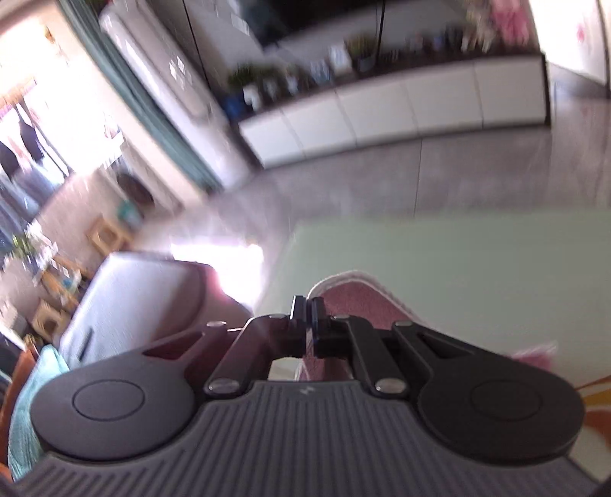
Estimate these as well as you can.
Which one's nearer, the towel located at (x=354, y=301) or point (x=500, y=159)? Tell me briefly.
the towel located at (x=354, y=301)

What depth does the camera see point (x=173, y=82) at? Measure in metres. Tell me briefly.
1.85 m or so.

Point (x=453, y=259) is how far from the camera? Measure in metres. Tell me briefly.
0.45 m.

